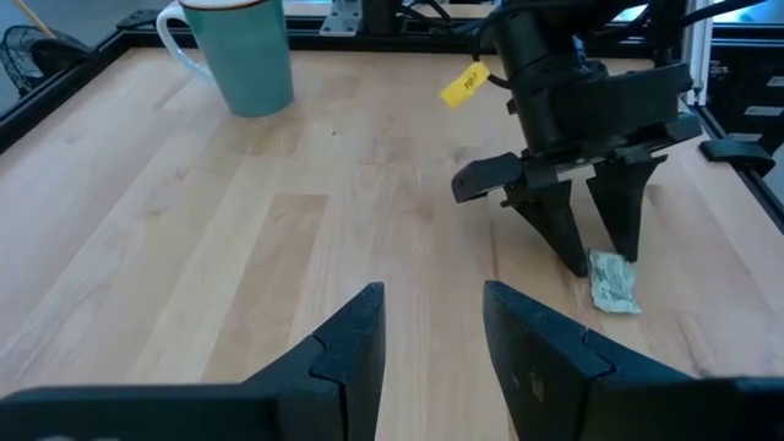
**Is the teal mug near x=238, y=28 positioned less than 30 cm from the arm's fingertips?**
No

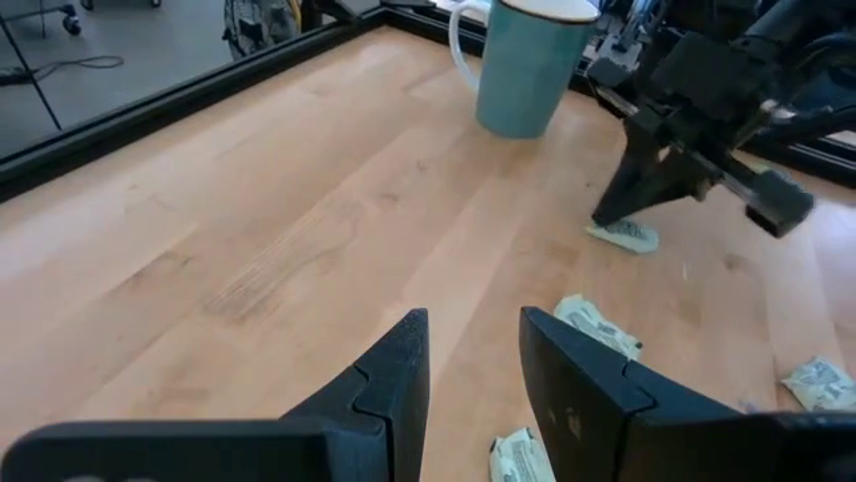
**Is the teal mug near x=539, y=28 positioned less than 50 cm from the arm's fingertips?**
Yes

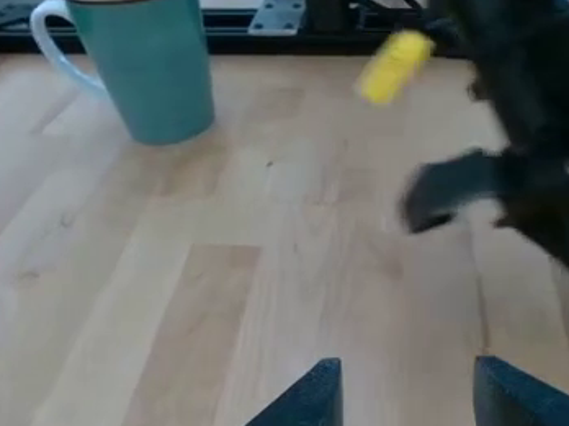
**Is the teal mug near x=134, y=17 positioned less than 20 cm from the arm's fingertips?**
No

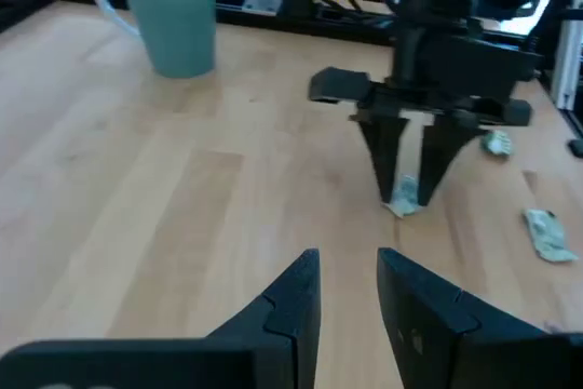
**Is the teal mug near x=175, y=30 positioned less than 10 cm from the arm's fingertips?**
No

